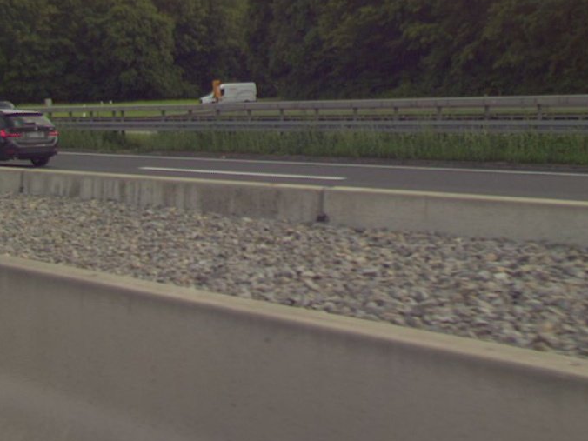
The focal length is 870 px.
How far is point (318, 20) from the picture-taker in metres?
61.2

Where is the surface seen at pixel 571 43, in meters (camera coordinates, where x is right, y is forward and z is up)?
(13.67, 42.46, 8.48)

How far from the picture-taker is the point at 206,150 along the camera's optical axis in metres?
26.7

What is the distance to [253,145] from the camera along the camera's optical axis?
83.9 ft

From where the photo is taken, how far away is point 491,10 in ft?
157

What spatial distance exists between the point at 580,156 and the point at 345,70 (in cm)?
4470

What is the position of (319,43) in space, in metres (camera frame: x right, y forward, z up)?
(1.91, 62.40, 12.53)

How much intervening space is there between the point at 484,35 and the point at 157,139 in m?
25.2

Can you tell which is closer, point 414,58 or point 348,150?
point 348,150

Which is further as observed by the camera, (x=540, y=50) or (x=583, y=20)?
(x=540, y=50)

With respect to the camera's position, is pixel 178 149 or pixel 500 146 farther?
pixel 178 149

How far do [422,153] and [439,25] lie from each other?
33.1 meters

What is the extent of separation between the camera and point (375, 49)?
59518mm

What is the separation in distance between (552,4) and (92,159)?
29.5 meters

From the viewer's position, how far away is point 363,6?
191 ft

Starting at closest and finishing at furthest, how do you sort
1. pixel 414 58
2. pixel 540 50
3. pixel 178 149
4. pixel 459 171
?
1. pixel 459 171
2. pixel 178 149
3. pixel 540 50
4. pixel 414 58

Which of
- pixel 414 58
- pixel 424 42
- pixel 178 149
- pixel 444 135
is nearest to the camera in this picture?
pixel 444 135

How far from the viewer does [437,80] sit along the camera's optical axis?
55344 millimetres

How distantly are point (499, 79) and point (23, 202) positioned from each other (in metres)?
46.8

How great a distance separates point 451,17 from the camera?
193ft

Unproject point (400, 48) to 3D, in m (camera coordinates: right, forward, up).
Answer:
(7.20, 57.78, 11.29)

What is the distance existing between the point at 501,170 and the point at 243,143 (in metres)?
8.41

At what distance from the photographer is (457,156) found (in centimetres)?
2102
